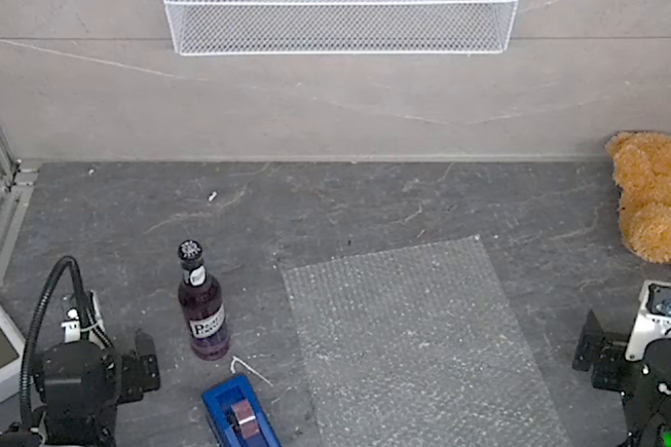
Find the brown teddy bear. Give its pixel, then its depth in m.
(666, 225), 0.949 m
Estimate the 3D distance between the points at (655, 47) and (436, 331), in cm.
53.1
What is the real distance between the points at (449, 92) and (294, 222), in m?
0.315
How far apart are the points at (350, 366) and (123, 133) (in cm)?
55.1
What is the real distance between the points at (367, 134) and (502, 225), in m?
0.265
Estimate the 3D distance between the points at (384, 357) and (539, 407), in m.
0.207
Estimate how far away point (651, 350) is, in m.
0.747
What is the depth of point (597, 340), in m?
0.868
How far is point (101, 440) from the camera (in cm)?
74.7
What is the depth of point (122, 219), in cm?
116.5
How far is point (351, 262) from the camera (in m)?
1.099
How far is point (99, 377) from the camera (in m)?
0.757
